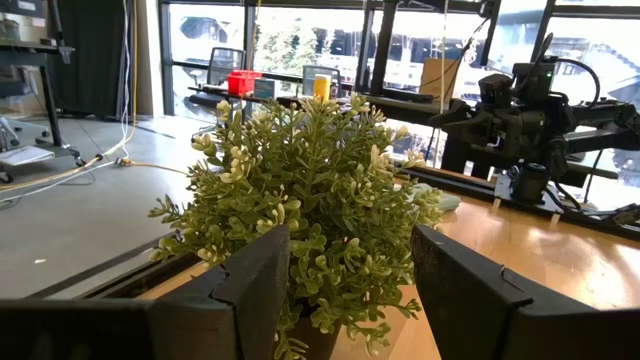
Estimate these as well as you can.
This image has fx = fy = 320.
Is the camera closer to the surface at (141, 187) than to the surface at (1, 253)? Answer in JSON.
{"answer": false}
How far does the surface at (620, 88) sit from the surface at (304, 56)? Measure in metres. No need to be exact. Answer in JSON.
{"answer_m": 2.9}
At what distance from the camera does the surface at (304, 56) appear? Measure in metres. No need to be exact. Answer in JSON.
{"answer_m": 3.6}
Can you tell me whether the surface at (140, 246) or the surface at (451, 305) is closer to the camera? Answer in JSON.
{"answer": "surface at (451, 305)"}
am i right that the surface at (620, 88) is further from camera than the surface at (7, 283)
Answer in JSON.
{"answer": true}
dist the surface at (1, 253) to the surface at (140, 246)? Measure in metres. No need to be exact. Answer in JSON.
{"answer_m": 0.6}
